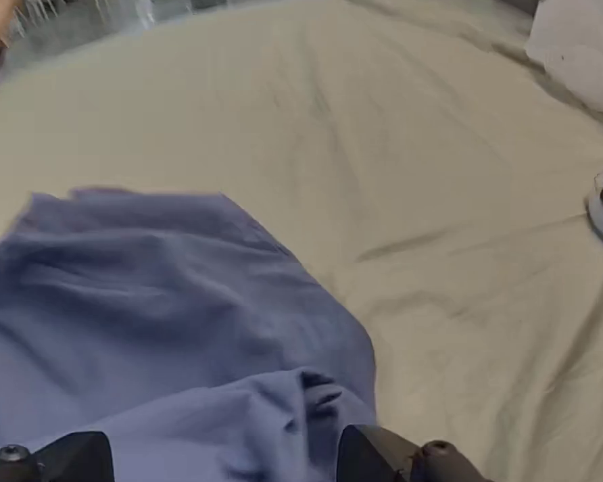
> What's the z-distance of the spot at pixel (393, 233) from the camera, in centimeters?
25.8 cm
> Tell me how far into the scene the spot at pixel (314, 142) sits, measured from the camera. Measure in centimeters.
33.4 cm
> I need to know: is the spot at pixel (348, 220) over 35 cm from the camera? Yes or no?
no
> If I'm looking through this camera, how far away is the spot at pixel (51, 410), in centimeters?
17.5 cm
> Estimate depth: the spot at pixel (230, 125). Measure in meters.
0.368 m
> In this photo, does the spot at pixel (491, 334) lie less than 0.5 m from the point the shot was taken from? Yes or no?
yes
